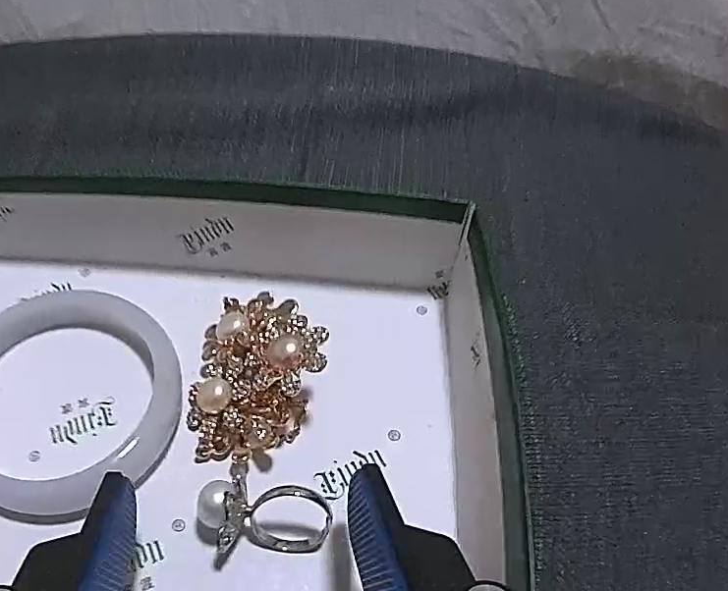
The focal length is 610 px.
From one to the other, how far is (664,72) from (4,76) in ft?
1.348

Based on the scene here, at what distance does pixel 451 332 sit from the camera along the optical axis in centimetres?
17.6

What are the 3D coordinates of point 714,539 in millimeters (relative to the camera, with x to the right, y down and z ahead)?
(112, 70, 151)

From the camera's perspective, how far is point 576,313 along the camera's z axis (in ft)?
0.674

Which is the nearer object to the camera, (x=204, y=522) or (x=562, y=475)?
(x=204, y=522)

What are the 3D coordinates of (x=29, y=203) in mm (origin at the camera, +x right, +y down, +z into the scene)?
(-103, -31, 166)

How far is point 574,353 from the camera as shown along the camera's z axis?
19.2 centimetres

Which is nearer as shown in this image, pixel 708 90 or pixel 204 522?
pixel 204 522

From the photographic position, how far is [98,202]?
16.8cm

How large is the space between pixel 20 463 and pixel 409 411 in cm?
10.6

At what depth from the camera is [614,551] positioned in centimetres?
14.6

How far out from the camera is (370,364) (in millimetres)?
170

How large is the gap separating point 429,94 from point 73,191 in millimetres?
199

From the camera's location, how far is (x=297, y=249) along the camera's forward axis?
0.180m

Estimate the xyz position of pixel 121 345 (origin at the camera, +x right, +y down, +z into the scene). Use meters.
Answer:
(-0.070, 0.014, 0.164)

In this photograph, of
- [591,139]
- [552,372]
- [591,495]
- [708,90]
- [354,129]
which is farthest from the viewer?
[708,90]

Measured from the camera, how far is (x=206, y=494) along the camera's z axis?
13.9 centimetres

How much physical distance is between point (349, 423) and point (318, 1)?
276 mm

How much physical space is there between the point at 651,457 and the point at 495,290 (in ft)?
0.257

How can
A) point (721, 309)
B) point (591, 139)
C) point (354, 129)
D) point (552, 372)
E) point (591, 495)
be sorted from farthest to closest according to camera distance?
1. point (591, 139)
2. point (354, 129)
3. point (721, 309)
4. point (552, 372)
5. point (591, 495)

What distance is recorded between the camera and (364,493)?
111mm

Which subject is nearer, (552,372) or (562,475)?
(562,475)

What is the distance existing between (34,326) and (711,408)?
0.226 meters
